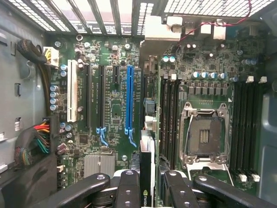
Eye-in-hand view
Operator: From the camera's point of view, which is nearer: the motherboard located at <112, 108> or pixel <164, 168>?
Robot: Pixel <164, 168> is nearer.
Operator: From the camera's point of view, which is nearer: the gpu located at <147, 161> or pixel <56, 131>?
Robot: The gpu located at <147, 161> is nearer.
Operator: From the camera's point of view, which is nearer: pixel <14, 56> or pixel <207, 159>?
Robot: Pixel <14, 56> is nearer.
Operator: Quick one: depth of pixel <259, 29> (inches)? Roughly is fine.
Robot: Pixel <259, 29> sits about 9 inches away.
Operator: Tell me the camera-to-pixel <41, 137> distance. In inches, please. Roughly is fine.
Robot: 8 inches, roughly.
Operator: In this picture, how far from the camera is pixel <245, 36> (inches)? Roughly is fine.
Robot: It's about 10 inches away.
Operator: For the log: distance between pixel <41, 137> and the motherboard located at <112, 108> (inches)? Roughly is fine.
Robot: The distance is about 4 inches.
